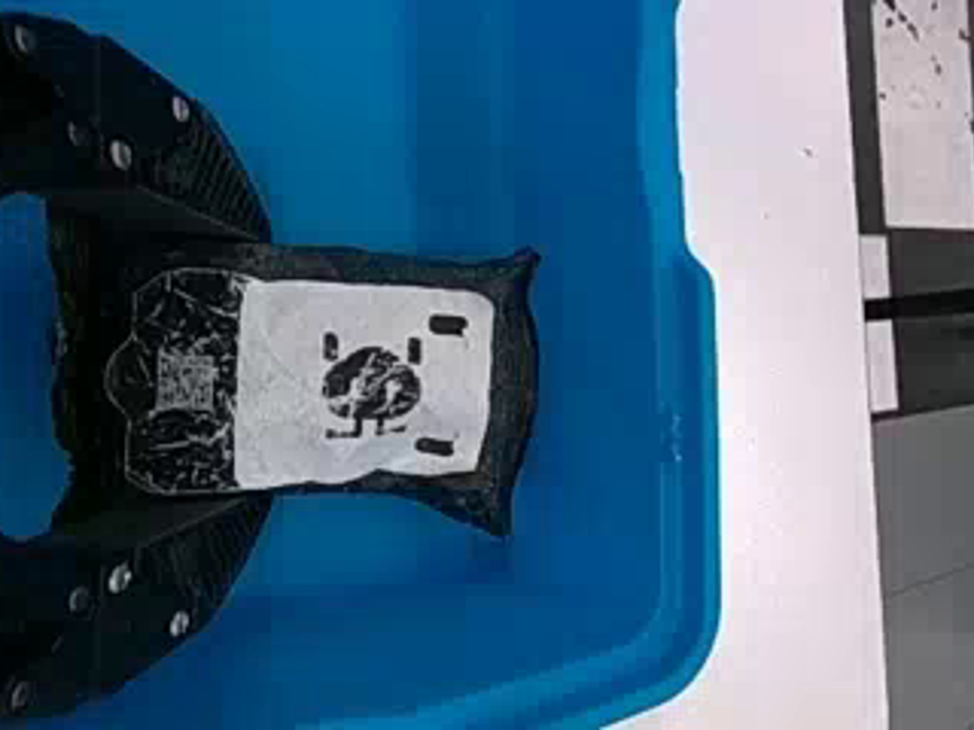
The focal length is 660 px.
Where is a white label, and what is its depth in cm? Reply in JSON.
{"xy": [363, 369], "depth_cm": 18.1}
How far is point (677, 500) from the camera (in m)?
0.19
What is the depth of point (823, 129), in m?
0.32
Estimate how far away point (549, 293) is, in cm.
21.7
